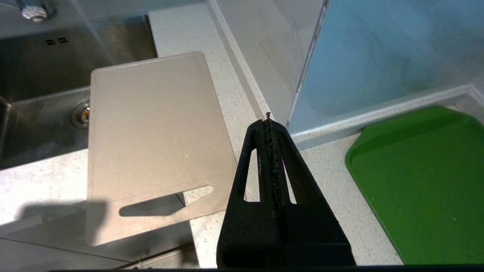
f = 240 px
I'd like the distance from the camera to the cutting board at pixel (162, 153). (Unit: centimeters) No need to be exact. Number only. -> 44
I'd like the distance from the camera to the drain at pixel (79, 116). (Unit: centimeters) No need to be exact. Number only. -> 72
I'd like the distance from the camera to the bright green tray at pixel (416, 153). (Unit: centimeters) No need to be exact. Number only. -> 45
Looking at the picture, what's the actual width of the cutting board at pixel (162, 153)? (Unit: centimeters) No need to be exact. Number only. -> 25
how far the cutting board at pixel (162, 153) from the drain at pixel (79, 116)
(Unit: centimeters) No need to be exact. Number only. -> 45
